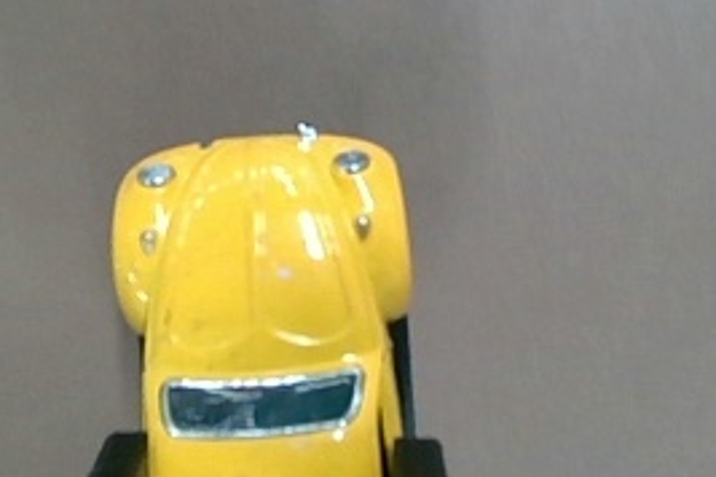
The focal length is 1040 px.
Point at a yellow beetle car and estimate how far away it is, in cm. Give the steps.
Location: (261, 247)
Endpoints: (148, 457), (399, 432)
Span in pixels = sqrt((399 - 148)^2 + (457 - 432)^2) = 252 px
Actual span ≈ 3.7 cm
Depth = focal length * actual span / span in pixels = 1040 * 3.7 / 252 = 15.3 cm
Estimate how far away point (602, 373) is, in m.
0.201
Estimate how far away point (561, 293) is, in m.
0.202
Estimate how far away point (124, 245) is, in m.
0.160
